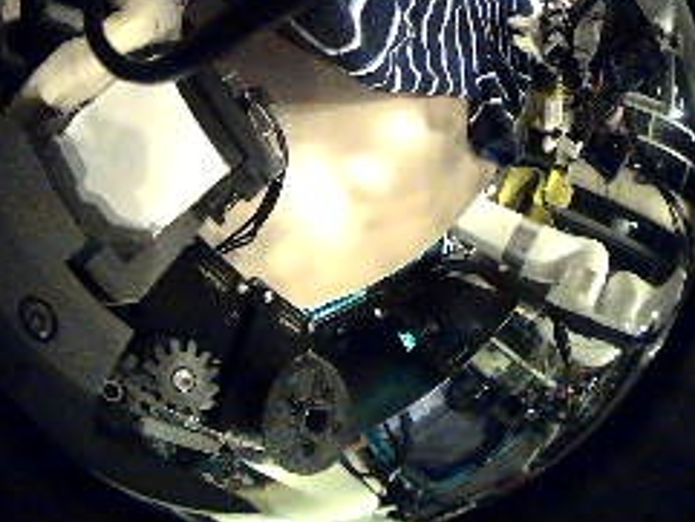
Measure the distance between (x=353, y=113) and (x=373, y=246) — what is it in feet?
0.452

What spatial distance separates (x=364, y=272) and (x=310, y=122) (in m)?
0.175

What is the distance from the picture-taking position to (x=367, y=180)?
174 mm

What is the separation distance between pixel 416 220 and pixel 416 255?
63 millimetres

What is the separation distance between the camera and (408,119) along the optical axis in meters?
0.156

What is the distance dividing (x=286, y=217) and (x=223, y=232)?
47 mm

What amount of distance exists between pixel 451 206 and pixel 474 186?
0.188 feet

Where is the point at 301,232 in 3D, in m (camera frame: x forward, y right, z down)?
(0.174, -0.036, -0.021)

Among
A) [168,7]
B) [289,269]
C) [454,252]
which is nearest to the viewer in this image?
[168,7]

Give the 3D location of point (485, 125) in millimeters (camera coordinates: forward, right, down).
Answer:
(197, 167, -132)

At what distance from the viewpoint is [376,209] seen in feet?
0.660

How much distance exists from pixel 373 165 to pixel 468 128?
147 mm

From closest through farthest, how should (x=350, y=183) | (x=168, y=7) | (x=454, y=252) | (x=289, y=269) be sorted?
1. (x=168, y=7)
2. (x=350, y=183)
3. (x=289, y=269)
4. (x=454, y=252)

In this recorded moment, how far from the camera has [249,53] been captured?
0.071m

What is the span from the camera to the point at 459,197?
0.916 ft

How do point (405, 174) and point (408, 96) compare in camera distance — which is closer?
point (408, 96)

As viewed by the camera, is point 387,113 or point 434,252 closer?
point 387,113

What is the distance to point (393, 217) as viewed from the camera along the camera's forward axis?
22.3cm

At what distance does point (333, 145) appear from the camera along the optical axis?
0.137m

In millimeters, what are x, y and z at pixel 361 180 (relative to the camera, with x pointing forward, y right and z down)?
(171, 13, -63)

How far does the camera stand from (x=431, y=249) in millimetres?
447

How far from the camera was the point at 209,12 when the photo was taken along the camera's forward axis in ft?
0.144
